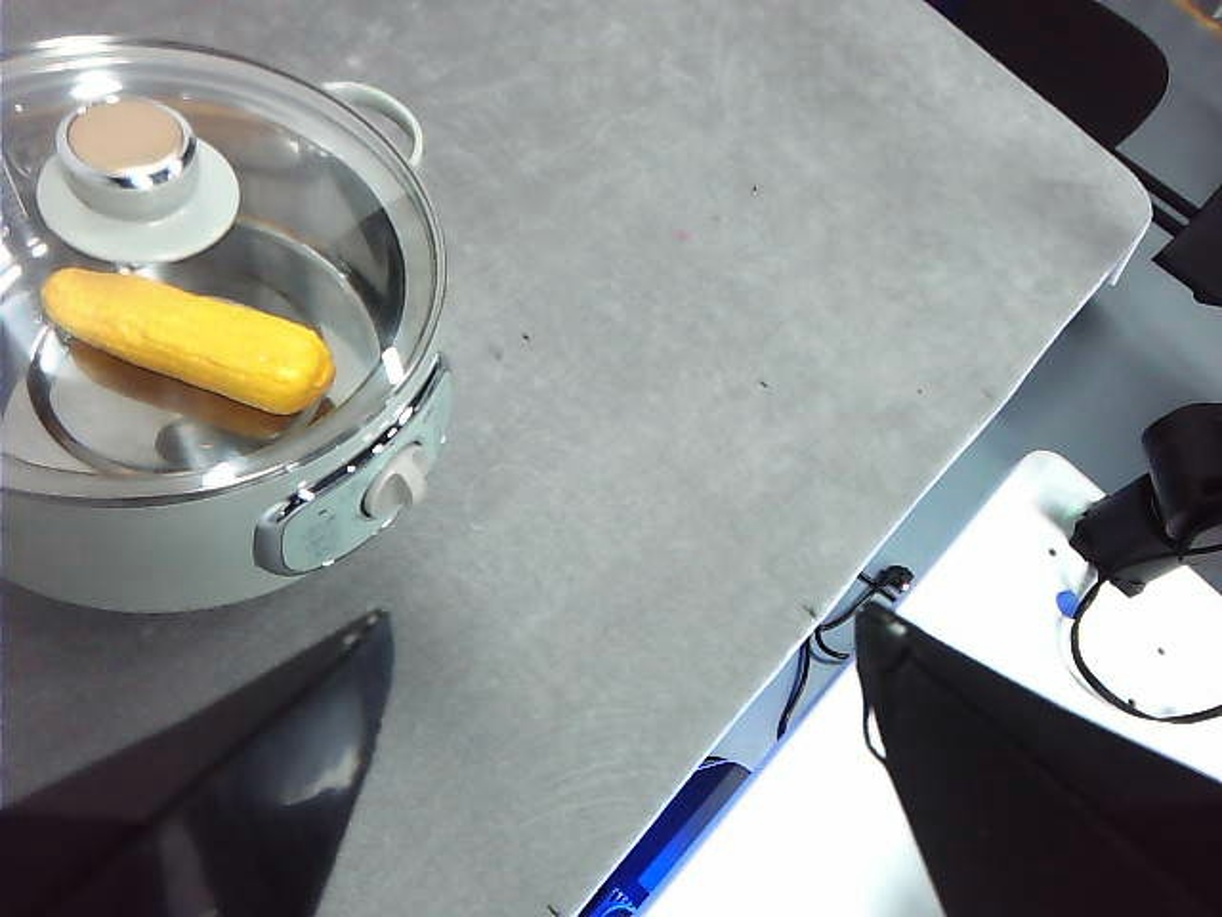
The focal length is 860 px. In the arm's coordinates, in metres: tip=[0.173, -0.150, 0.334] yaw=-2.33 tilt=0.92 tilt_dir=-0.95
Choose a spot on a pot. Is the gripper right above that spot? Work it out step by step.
Pot: at (189, 556)
Going straight down, the gripper lands at: (458, 871)
Gap right in the picture ≈ -0.125 m
Gap up in the picture ≈ 0.104 m
Picture right, in the arm's axes = (cos(yaw), sin(yaw)) = (cos(-2.33), sin(-2.33)) = (-0.688, -0.725)
Picture up, in the arm's axes = (-sin(yaw), cos(yaw)) = (0.725, -0.688)
Move = gap right × picture right + gap up × picture up = -0.125 × (-0.688, -0.725) + 0.104 × (0.725, -0.688) = (0.161, 0.019) m
Target = tip + move = (0.173, -0.150) + (0.161, 0.019) = (0.334, -0.131) m
Length of the move = √(0.161² + 0.019²) = 0.162 m
Lined up (within 0.02 m)? 0.162 ≥ 0.02, so no
